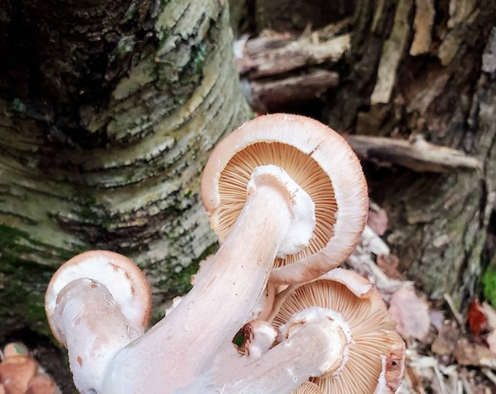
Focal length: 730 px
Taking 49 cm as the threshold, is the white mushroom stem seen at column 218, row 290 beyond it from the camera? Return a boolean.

False

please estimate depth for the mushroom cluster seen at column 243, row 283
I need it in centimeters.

29.5 cm

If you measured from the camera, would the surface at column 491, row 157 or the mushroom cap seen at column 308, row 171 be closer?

The mushroom cap seen at column 308, row 171

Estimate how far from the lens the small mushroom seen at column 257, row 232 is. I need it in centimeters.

30.2 cm

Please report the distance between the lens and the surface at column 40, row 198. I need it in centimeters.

37.4 cm

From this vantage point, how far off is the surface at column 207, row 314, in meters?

0.287 m

